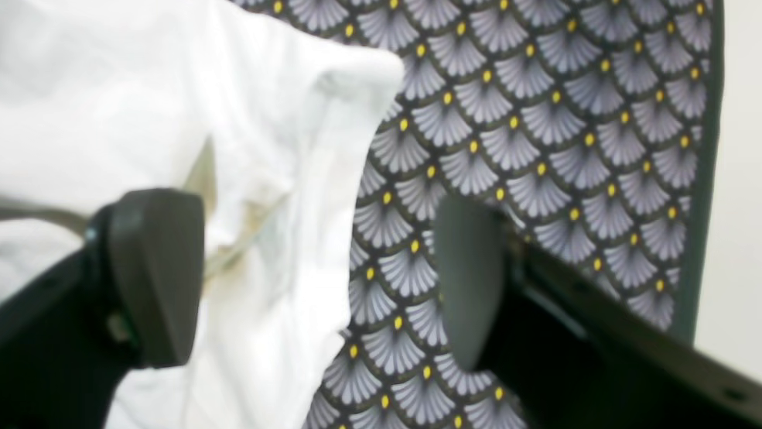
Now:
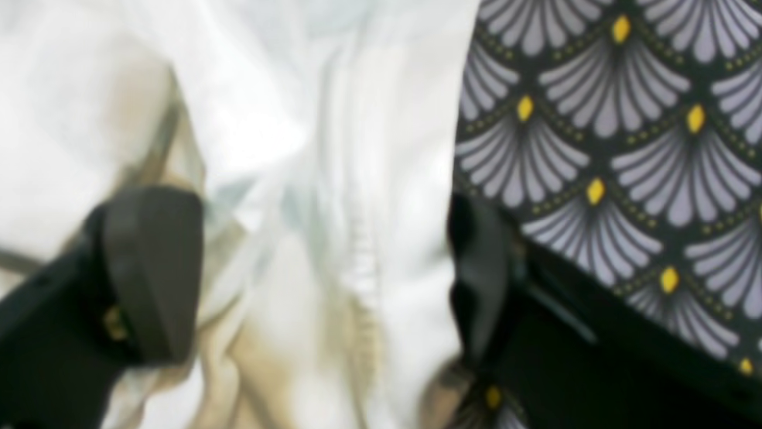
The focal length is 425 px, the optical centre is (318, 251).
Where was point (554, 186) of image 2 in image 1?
[396, 239]
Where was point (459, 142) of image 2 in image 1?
[353, 208]
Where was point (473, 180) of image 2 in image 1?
[359, 229]
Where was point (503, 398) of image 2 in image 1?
[359, 350]
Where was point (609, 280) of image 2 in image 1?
[416, 291]
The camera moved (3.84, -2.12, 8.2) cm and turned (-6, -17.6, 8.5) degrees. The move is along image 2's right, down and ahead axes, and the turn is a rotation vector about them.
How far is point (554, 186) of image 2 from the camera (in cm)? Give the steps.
Same point in image 1: (396, 239)
Lens distortion: small
Corrected for the turn = (396, 239) rotated by (6, 17.6, -8.5) degrees = (539, 167)
Shift in y = 167 - 186 = -19 px
Pixels from centre = 167 - 251 = -84 px
Depth = (focal length * move down - pixels from centre * move ahead) / shift = (425 * (-2.12) - (-84) * 8.2) / (-19) = (-901 - (-688.8)) / (-19) = -212.2 / (-19) = 11.2 cm
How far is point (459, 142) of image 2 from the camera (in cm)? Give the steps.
Same point in image 1: (353, 208)
Lens distortion: small
Corrected for the turn = (353, 208) rotated by (6, 17.6, -8.5) degrees = (483, 142)
Shift in x = 483 - 459 = 24 px
Pixels from centre = 483 - 318 = 165 px
Depth = (focal length * move right - pixels from centre * move ahead) / shift = (425 * 3.84 - 165 * 8.2) / 24 = (1632 - 1353) / 24 = 279 / 24 = 11.6 cm
